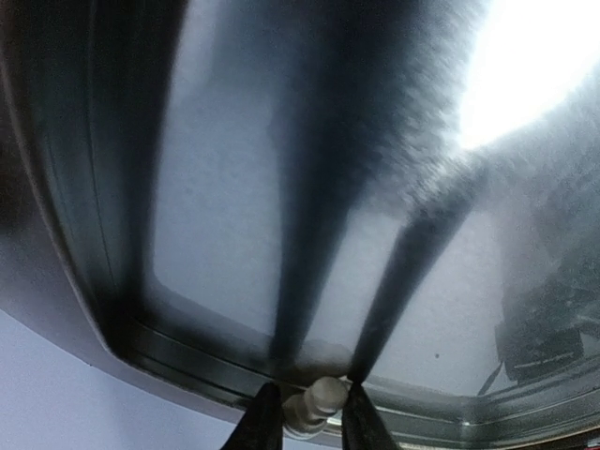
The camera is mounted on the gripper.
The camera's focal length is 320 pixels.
### the depth at the point at (132, 307) in metres?
Roughly 0.089 meters.

### Distance between the point at (146, 408) and the point at (196, 335) please
Report lengths in metres.
Roughly 0.335 meters.

### Compute the depth of the point at (177, 418) in camera coordinates. Report lengths in metres.
Roughly 0.316 meters.

### Which object, the point at (247, 331) or the point at (146, 408), has more distance to the camera?
The point at (146, 408).

### What depth does the camera see the point at (172, 345) at in metres?
Roughly 0.095 meters.

### Does the point at (307, 402) fall at a range of less than 0.18 meters from the camera?
Yes.

### What distance separates the point at (196, 335) from the camera in metres?
Roughly 0.093 meters.

